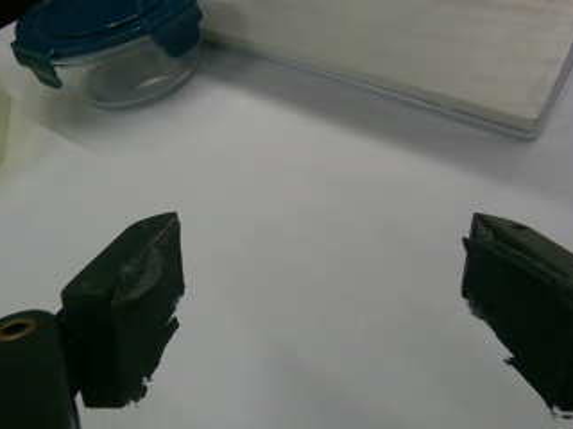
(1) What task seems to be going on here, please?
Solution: It isn't clear from this photo alone, though the gripper may be getting ready to pick something up.
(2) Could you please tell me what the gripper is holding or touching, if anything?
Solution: The gripper doesn't appear to be holding anything, as the space between its jaws is empty.
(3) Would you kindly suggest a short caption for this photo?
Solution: Open gripper above a white surface
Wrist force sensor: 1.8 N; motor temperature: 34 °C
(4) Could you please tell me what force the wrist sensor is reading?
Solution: The wrist force sensor is reading 1.8 N.
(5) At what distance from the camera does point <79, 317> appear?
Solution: 65 millimetres
